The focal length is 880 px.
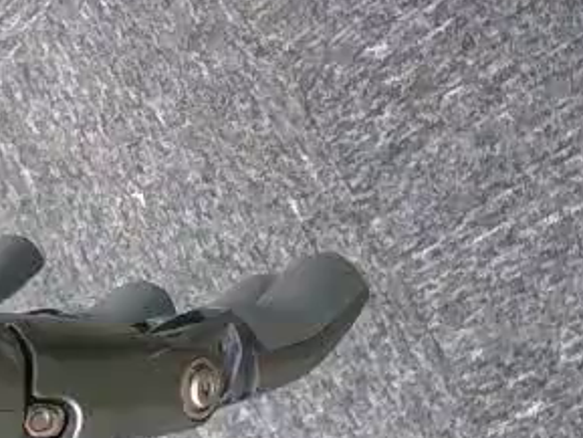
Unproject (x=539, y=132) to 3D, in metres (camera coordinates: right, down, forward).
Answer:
(0.163, -0.060, 0.626)

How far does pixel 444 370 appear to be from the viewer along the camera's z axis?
684mm

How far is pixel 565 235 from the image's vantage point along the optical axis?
0.627 m

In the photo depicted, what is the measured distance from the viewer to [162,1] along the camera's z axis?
2.556 feet

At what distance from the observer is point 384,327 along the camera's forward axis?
706 mm

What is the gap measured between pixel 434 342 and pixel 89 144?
378mm

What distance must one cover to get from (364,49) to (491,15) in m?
0.098

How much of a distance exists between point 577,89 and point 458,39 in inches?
3.46

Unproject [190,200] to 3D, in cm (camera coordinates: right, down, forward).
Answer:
(-9.3, -1.7, 78.9)

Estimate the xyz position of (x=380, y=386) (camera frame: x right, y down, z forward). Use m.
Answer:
(0.064, 0.128, 0.713)

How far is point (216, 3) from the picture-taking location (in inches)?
29.45

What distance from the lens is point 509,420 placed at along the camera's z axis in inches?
26.19

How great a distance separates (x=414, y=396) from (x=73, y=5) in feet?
1.578

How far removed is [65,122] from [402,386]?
41.2 cm

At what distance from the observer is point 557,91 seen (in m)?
0.616

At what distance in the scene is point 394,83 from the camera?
67.5 cm

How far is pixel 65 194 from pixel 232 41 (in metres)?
0.255

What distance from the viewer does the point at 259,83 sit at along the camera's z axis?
0.737m
